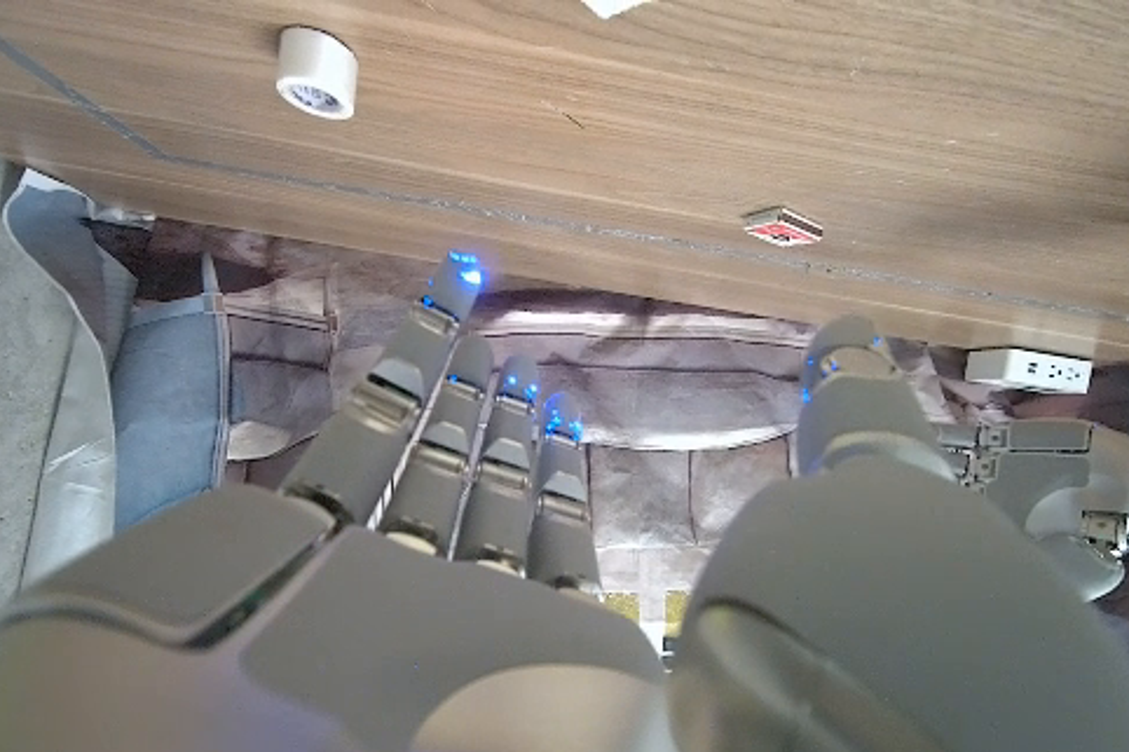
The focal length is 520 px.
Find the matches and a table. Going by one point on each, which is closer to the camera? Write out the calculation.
Matches: at (781, 228), depth ≈ 42.5 cm
Table: at (722, 94), depth ≈ 28.3 cm
Compare the depths: 28.3 < 42.5
Closer: table
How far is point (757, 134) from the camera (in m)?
0.317
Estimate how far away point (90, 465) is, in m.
0.672
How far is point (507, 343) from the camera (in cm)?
77.3
